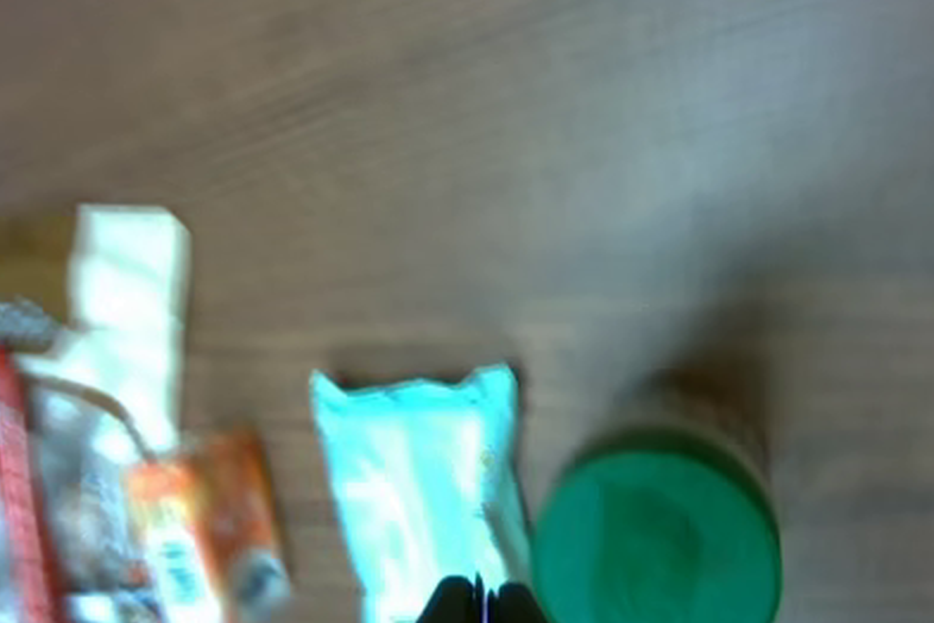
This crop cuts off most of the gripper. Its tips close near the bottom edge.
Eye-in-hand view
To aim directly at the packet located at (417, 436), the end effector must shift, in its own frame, down.
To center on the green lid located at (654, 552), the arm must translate right.
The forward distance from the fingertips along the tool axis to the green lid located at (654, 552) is 8.3 centimeters.
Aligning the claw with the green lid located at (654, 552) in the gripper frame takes 4.1 centimeters right and 6.0 centimeters down.
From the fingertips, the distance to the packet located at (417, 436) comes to 18.2 centimeters.
